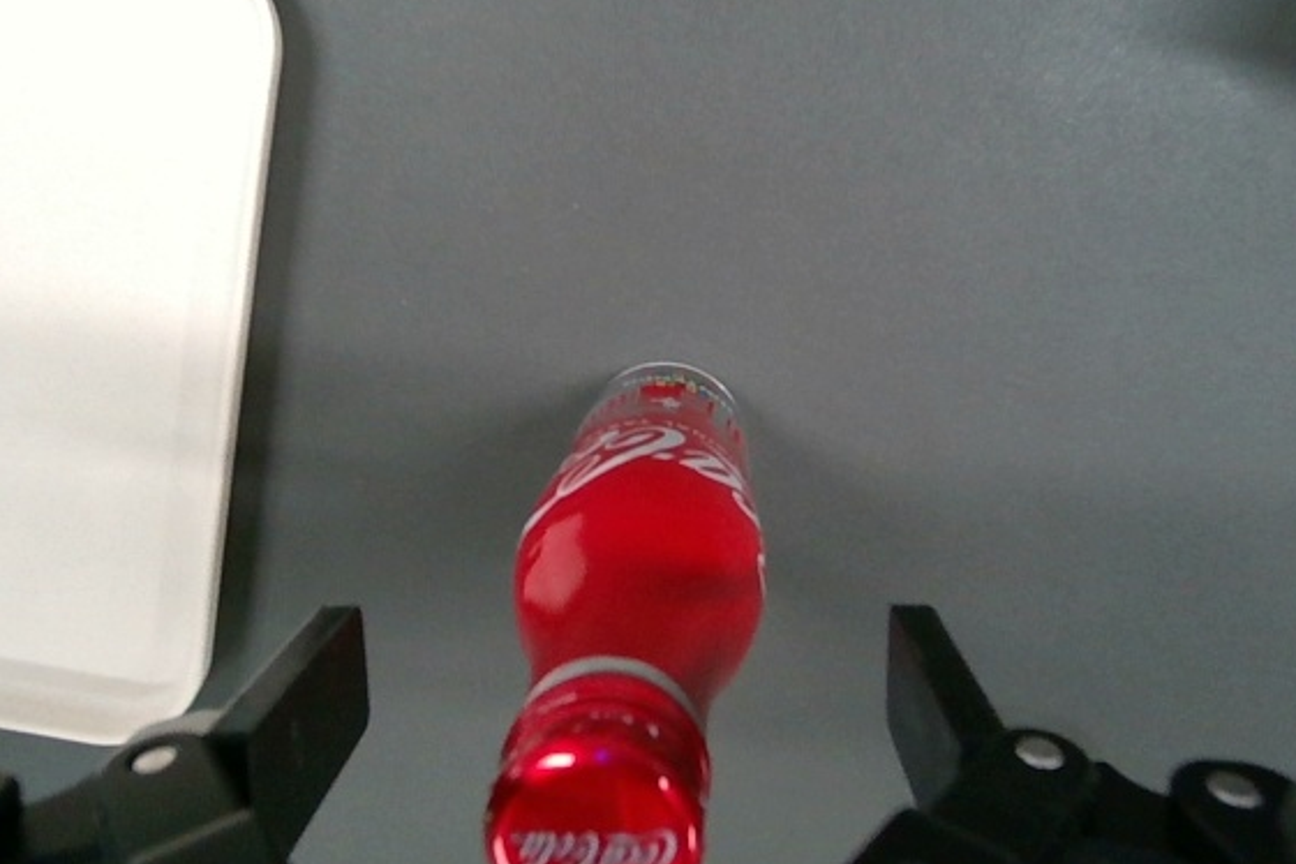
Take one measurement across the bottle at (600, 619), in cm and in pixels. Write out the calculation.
Real size ≈ 4.5 cm
Edge pixels: (517, 610), (751, 637)
Apparent size = √((751 − 517)² + (637 − 610)²) = 236 px
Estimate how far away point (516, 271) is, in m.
0.286
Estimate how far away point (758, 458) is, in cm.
29.3
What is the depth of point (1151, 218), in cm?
28.2
